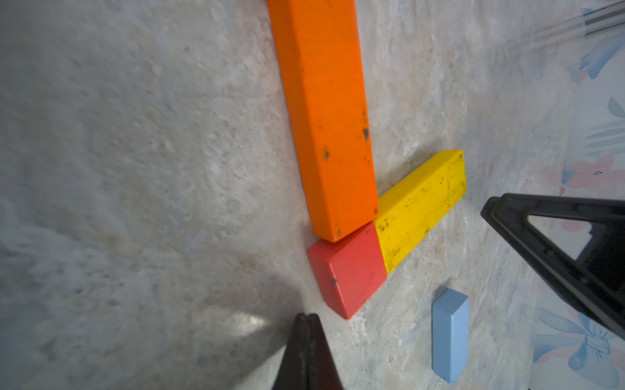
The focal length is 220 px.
**How far forward is the light blue wooden block seen at 450,337, measured from the fingertips along where the gripper points? A rough figure will do.**
approx. 39 mm

**With 20 mm more along my pointing direction, would I still be short of the small red square block seen at 351,267? (Y/N)**
N

**How far left or right of the fingertips is the small red square block seen at 351,267? A rough figure will do.**
18 mm to the right

**How far does the hand have to reach forward to get level with the yellow wooden bar seen at 419,202? A rough figure will do.**
approx. 41 mm

**what's the in-plane offset to the light blue wooden block seen at 450,337 from the tool tip's line
A rough figure will do.**
106 mm to the right, 72 mm down

**In the left-right direction, how far is the yellow wooden bar seen at 419,202 from the fingers? A rough figure will do.**
59 mm to the right

